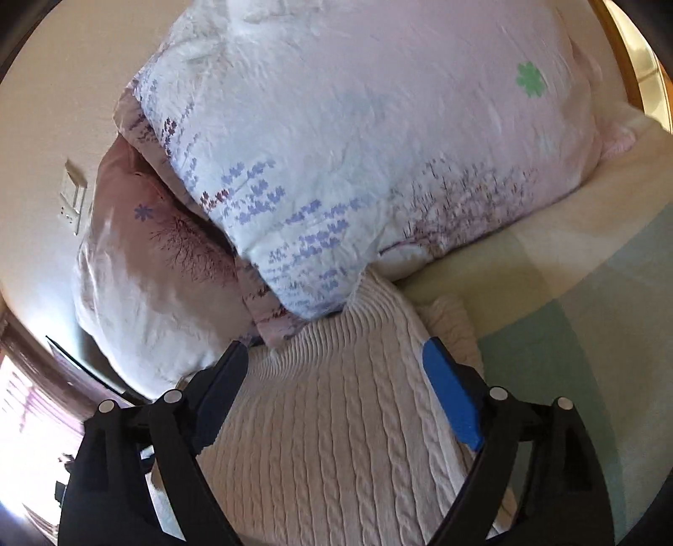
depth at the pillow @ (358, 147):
14.3 centimeters.
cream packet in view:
No.
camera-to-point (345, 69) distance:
11.2 centimeters.
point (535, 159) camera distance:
12.3 centimeters.
